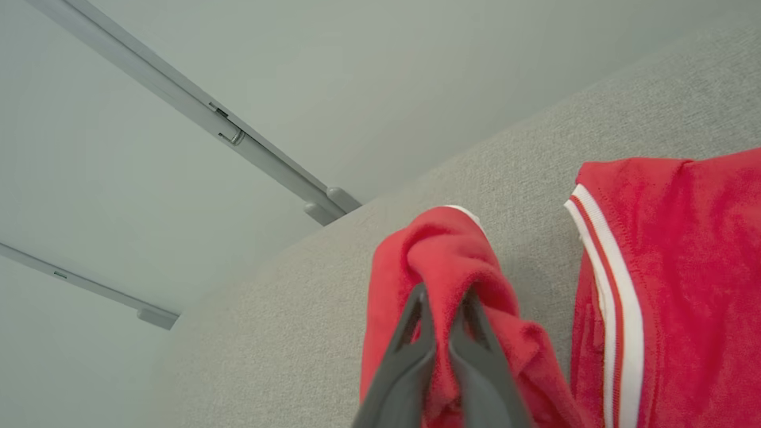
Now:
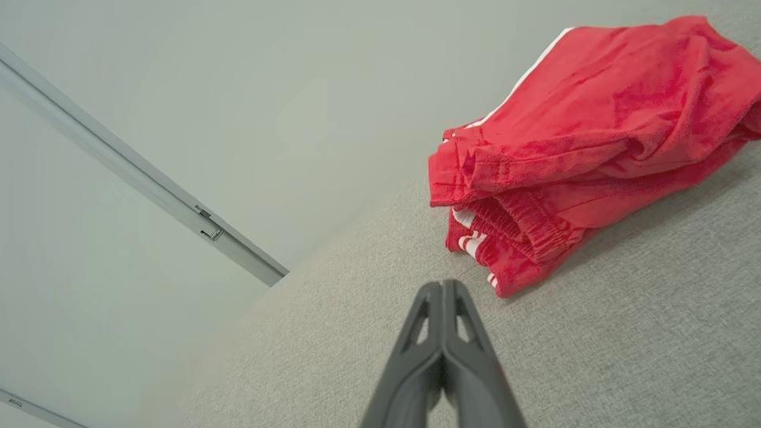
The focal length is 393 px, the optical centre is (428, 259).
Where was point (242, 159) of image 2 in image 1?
[261, 50]
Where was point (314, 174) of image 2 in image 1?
[355, 77]
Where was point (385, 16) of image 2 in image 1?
out of view
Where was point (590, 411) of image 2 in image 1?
out of view
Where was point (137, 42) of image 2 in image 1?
out of view
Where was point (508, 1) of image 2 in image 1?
out of view
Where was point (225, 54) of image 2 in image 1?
out of view
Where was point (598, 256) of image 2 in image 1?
out of view
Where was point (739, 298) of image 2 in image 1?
out of view
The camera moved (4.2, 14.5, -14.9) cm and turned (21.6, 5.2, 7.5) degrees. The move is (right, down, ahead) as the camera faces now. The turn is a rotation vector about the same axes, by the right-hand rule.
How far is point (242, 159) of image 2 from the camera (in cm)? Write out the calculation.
Same point in image 1: (261, 50)
Lens distortion: small
Corrected for the turn = (261, 50) rotated by (-21.6, -5.2, -7.5) degrees = (222, 233)
Shift in y = 233 - 159 = 74 px
Pixels from centre = 233 - 259 = -26 px
Depth = (focal length × move down - pixels from centre × move ahead) / shift = (393 × 14.5 - (-26) × (-14.9)) / 74 = (5698.5 - 387.4) / 74 = 5311.1 / 74 = 71.8 cm
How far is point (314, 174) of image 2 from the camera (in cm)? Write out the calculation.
Same point in image 1: (355, 77)
Lens distortion: small
Corrected for the turn = (355, 77) rotated by (-21.6, -5.2, -7.5) degrees = (313, 247)
Shift in y = 247 - 174 = 73 px
Pixels from centre = 247 - 259 = -12 px
Depth = (focal length × move down - pixels from centre × move ahead) / shift = (393 × 14.5 - (-12) × (-14.9)) / 73 = (5698.5 - 178.8) / 73 = 5519.7 / 73 = 75.6 cm
